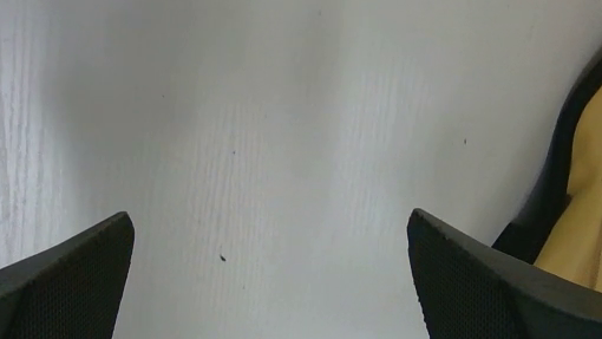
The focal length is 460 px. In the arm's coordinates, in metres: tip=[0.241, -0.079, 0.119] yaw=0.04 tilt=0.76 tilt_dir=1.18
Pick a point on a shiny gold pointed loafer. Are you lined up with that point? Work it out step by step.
Shiny gold pointed loafer: at (577, 228)
Where the gripper would land, going straight down: (191, 159)
Error right in the picture ≈ 0.246 m
Error up in the picture ≈ -0.057 m
Picture right, in the arm's axes = (cos(yaw), sin(yaw)) = (cos(0.04), sin(0.04)) = (0.999, 0.040)
Picture up, in the arm's axes = (-sin(yaw), cos(yaw)) = (-0.040, 0.999)
Move = error right · picture right + error up · picture up = 0.246 · (0.999, 0.040) + (-0.057) · (-0.040, 0.999) = (0.248, -0.047) m
Goal = tip + move = (0.241, -0.079) + (0.248, -0.047) = (0.489, -0.126) m
Distance to move = √(0.248² + (-0.047)²) = 0.252 m
Lined up (within 0.02 m)? 0.252 ≥ 0.02, so no
